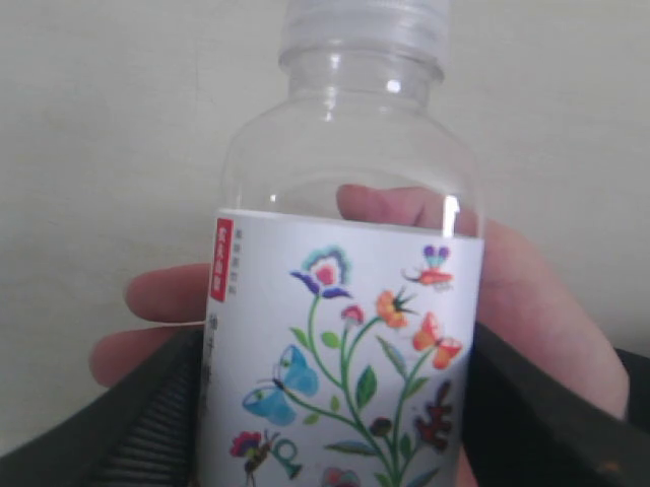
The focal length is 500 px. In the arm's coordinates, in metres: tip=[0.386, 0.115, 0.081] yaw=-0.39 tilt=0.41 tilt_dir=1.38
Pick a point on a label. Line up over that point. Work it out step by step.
Label: pixel (345, 336)
Where the gripper would land: (330, 365)
Error right in the image ≈ 0.005 m
Error up in the image ≈ 0.013 m
Image right, in the arm's axes = (cos(yaw), sin(yaw)) = (cos(-0.39), sin(-0.39)) = (0.925, -0.380)
Image up, in the arm's axes = (-sin(yaw), cos(yaw)) = (0.380, 0.925)
Move = error right × image right + error up × image up = 0.005 × (0.925, -0.380) + 0.013 × (0.380, 0.925) = (0.010, 0.010) m
New position = tip + move = (0.386, 0.115) + (0.010, 0.010) = (0.396, 0.125) m
Length of the move = √(0.010² + 0.010²) = 0.014 m
Lined up before the move (within 0.02 m)? 0.014 < 0.02, so yes
